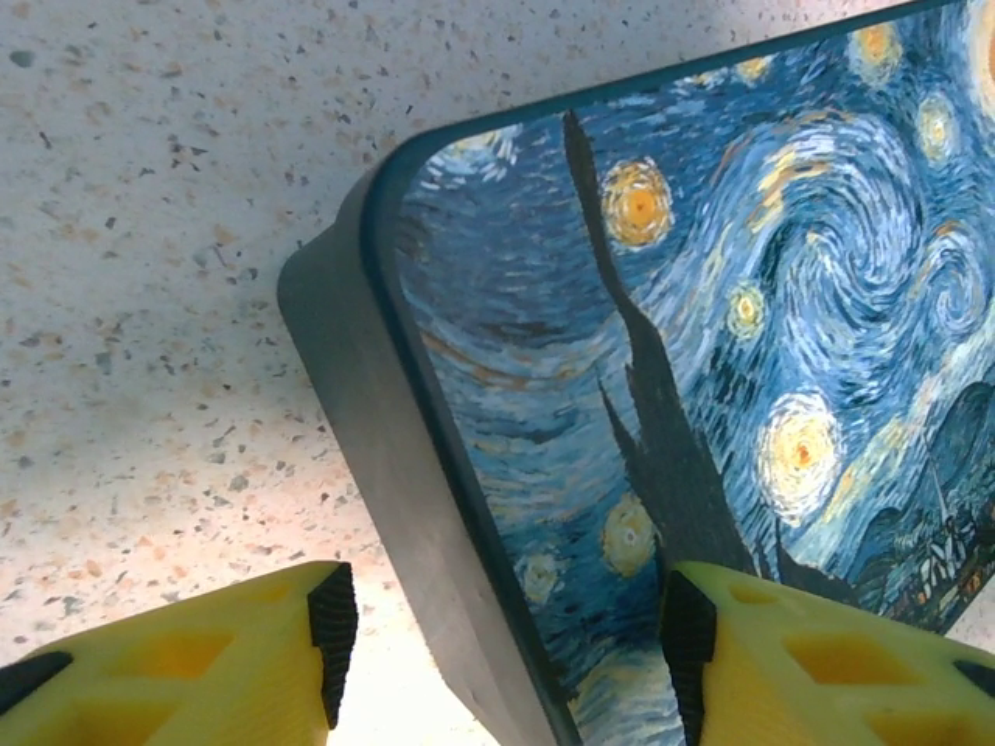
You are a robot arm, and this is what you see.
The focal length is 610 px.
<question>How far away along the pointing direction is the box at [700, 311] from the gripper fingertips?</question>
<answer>1.5 centimetres.</answer>
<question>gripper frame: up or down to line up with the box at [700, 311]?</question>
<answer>Up.</answer>
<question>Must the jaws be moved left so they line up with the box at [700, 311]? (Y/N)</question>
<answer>N.</answer>
